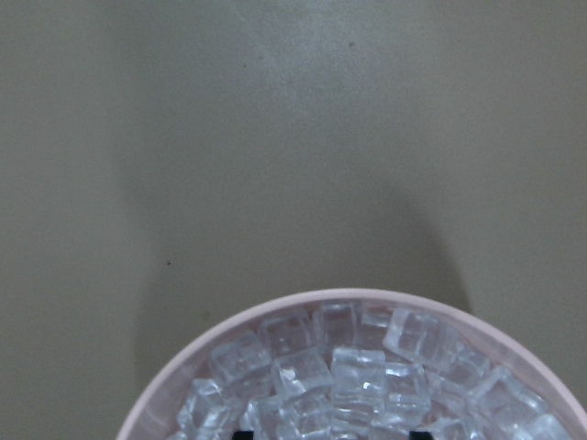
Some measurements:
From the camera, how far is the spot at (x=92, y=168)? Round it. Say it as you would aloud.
twenty-seven centimetres

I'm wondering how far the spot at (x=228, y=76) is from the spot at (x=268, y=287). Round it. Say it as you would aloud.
thirteen centimetres

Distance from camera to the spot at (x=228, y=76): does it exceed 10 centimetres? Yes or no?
yes

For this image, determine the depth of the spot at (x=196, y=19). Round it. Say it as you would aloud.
twenty-six centimetres

